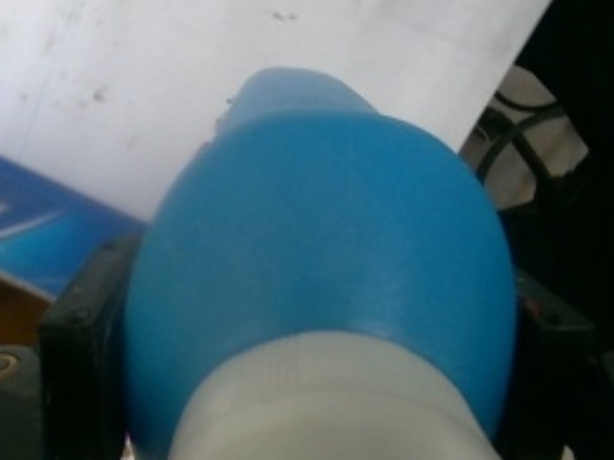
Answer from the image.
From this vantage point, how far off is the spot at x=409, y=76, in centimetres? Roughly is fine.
38cm.
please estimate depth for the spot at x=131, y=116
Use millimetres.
That's 369mm.
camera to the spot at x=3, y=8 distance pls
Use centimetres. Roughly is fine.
34cm, roughly.
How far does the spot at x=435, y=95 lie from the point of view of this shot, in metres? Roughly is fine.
0.39m or so.
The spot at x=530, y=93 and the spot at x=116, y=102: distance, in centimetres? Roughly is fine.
Roughly 85cm in a straight line.
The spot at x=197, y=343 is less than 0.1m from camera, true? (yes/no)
Yes
